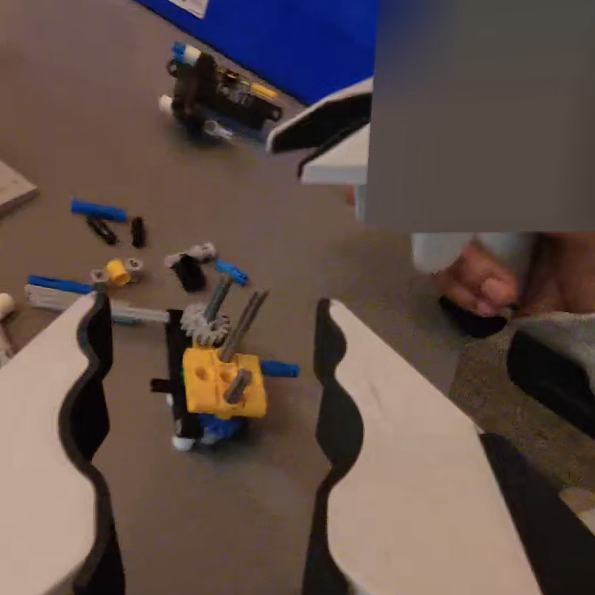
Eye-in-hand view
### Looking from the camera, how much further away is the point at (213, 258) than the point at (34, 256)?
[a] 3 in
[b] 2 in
b

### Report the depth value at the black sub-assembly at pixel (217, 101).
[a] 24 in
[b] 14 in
b

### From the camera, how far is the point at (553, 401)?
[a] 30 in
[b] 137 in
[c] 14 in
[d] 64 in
c

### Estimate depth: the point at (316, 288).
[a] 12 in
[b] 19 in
a

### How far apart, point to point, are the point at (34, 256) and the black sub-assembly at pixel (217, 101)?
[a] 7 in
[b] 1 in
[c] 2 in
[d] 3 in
a

